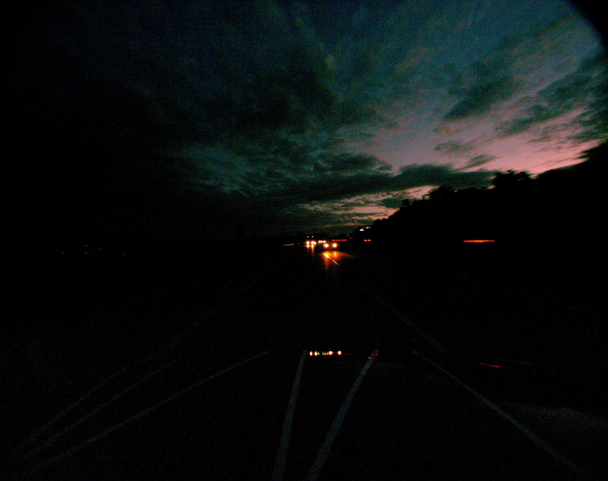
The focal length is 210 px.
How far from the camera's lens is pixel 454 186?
59332 millimetres

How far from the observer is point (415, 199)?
255 feet

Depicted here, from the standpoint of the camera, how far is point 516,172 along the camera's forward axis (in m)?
40.4

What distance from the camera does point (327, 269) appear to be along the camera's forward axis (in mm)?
11903

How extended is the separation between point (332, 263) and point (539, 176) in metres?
53.2

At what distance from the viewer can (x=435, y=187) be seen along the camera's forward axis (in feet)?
203

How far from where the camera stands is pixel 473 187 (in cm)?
5325

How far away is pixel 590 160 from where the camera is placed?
1033 inches

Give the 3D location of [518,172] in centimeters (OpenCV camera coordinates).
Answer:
(3891, -1287, 3886)

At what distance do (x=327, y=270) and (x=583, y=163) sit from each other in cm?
3998

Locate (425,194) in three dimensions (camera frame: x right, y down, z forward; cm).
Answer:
(3639, -1476, 6470)

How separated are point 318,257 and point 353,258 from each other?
3.38 metres

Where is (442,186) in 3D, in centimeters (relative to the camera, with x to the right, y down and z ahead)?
(3984, -1629, 6197)

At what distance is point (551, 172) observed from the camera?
40180 millimetres

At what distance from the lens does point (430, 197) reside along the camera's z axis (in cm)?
6134
